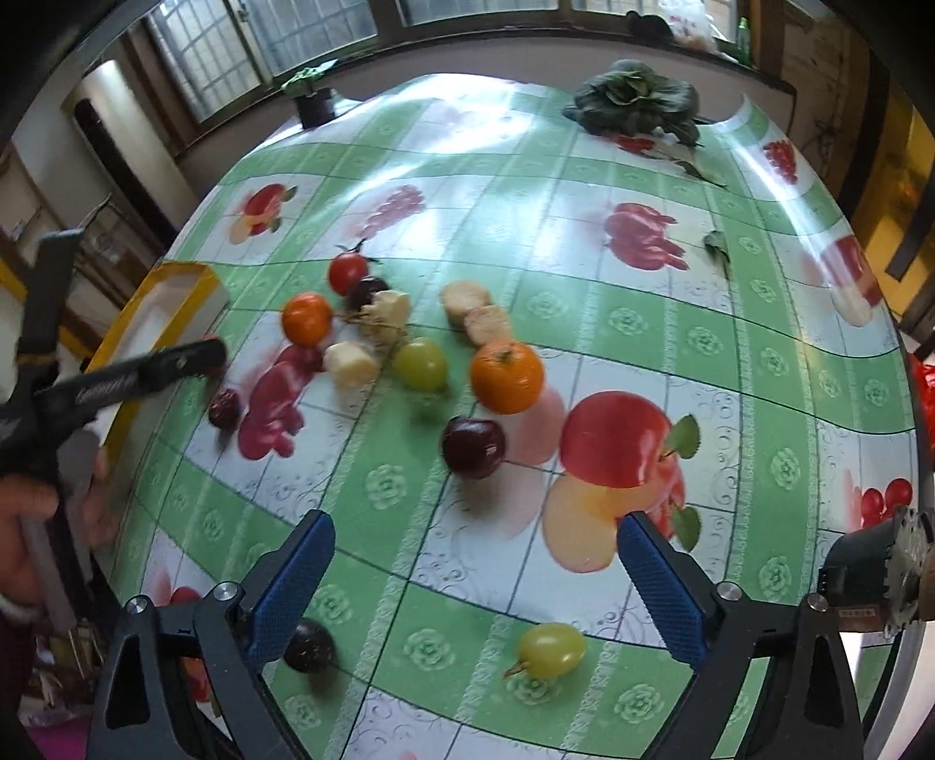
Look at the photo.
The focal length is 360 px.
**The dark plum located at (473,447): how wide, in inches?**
Approx. 1.1 in

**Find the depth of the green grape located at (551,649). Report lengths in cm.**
Approx. 11.3 cm

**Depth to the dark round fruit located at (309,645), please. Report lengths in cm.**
Approx. 13.0 cm

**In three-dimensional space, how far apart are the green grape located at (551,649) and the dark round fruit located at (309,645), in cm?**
Approx. 10.8 cm

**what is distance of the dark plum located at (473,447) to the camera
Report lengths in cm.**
Approx. 15.5 cm

